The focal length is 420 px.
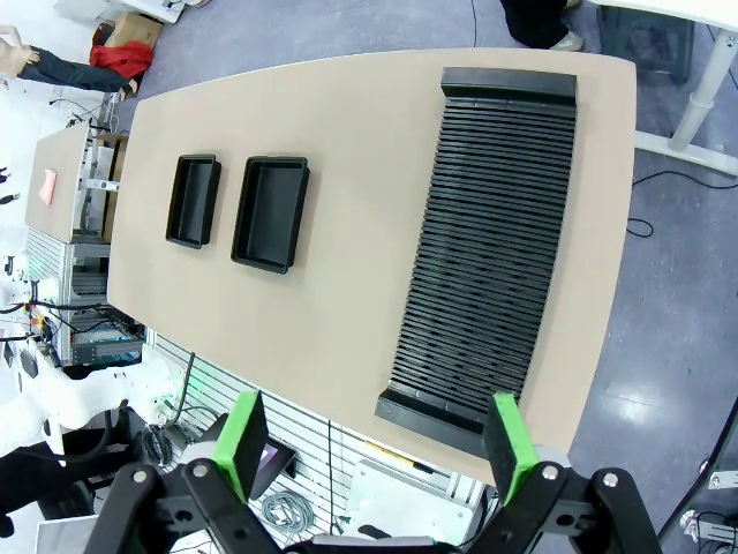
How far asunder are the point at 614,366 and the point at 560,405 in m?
0.90

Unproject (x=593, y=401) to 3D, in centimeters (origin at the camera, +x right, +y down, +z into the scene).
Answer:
(74.7, 37.5, 119.6)

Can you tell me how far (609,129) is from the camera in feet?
1.41

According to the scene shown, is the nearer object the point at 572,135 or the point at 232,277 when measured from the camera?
the point at 572,135

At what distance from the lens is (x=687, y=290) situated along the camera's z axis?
3.397ft

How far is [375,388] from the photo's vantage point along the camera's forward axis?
1.983ft

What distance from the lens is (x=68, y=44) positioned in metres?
2.50

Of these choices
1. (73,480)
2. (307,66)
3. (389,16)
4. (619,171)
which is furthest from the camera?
(73,480)

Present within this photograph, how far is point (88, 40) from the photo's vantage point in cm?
264.3

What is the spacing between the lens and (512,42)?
129.5 cm

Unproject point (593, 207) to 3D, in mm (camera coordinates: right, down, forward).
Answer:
(274, -98, 445)

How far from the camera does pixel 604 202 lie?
0.44 metres

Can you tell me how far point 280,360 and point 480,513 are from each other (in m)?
0.48

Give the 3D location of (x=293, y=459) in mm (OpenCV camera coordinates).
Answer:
(-168, 387, 868)

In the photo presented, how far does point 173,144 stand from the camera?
0.88 metres

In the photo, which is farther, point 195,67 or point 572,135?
point 195,67

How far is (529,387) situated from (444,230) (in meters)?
0.23

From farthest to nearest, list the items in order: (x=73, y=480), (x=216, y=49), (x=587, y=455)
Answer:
1. (x=73, y=480)
2. (x=216, y=49)
3. (x=587, y=455)

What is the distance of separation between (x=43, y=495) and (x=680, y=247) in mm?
4181

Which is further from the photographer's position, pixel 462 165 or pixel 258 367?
pixel 258 367

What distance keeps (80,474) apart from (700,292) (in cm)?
377.5

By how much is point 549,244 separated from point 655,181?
99.0cm

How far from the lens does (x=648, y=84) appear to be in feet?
3.43
